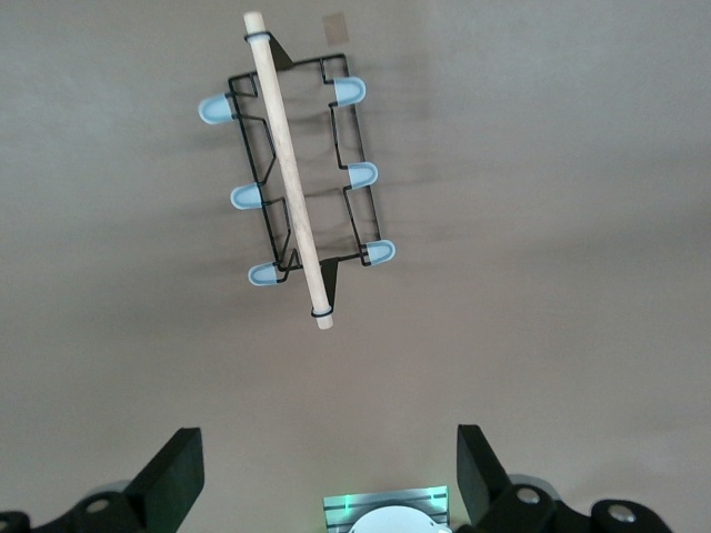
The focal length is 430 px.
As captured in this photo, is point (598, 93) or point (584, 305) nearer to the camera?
point (598, 93)

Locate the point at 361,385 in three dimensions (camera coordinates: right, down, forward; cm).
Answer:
(0.4, 15.9, 59.9)

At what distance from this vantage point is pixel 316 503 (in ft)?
2.178

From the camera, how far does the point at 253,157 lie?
49.9 cm

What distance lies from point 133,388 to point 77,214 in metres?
0.244

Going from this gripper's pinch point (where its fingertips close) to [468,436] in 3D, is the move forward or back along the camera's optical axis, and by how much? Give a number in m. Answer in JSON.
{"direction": "back", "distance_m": 0.026}

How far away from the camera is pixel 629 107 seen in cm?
49.2

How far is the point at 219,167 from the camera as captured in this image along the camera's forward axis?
0.501 meters

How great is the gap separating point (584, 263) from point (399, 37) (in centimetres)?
35.8

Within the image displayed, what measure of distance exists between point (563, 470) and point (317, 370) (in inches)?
16.33

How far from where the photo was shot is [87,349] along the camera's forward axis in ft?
1.868

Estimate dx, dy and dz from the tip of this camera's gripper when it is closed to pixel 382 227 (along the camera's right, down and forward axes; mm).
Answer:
(39, -116, 364)

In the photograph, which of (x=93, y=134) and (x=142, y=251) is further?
(x=142, y=251)

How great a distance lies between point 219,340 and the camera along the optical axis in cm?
57.1

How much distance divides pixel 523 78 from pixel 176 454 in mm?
504

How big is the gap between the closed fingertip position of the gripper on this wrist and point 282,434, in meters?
0.499

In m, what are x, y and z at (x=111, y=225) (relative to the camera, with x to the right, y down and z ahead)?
(-0.300, -0.055, 0.519)

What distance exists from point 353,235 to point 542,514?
44.8cm

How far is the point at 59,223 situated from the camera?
0.516 m

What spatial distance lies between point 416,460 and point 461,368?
0.547 ft

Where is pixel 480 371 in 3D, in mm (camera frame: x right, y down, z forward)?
(169, 139, 597)

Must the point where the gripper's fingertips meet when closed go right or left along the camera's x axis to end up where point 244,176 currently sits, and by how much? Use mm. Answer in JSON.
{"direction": "left", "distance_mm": 124}

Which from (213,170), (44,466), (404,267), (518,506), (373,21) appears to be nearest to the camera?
(518,506)

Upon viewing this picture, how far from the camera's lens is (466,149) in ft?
1.647

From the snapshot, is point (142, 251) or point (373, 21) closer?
point (373, 21)

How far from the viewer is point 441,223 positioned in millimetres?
530

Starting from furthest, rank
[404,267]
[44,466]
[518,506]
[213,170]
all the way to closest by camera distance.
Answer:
[44,466] → [404,267] → [213,170] → [518,506]
